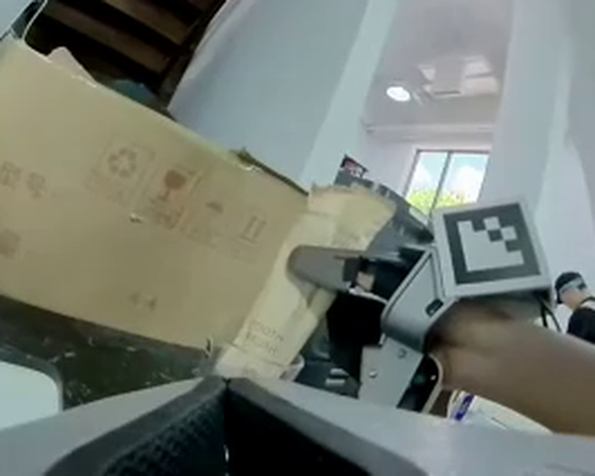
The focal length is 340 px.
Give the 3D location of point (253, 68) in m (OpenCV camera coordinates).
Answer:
(-0.152, -0.663, 1.217)

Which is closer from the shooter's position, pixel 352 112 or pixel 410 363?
pixel 410 363

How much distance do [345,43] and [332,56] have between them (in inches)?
1.96

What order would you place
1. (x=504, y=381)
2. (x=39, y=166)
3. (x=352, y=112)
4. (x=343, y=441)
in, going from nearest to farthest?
(x=343, y=441) < (x=504, y=381) < (x=39, y=166) < (x=352, y=112)

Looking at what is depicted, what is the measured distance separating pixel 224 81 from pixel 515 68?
4.369ft

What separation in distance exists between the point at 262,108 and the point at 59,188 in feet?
2.719

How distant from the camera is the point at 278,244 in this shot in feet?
1.522

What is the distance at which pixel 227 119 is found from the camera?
1223 mm

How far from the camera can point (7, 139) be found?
261 mm

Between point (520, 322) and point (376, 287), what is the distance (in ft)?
0.327

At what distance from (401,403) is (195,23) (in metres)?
2.076

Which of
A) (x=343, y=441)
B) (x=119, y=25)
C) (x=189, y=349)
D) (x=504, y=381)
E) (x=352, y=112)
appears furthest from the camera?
(x=119, y=25)

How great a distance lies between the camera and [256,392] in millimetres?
98

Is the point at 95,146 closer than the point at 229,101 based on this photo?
Yes

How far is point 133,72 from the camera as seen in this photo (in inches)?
76.54

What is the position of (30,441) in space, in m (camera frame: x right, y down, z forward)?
(-0.060, 0.050, 0.058)

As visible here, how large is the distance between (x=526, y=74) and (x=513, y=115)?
21.0 cm

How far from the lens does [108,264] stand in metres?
0.352

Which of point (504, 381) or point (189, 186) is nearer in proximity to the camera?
point (504, 381)

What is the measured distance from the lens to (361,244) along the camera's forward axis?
31.1 centimetres

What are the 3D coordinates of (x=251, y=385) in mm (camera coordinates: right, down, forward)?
(-13, 46, 101)

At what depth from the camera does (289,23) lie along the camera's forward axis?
3.670 ft

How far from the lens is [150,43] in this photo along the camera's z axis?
1780mm
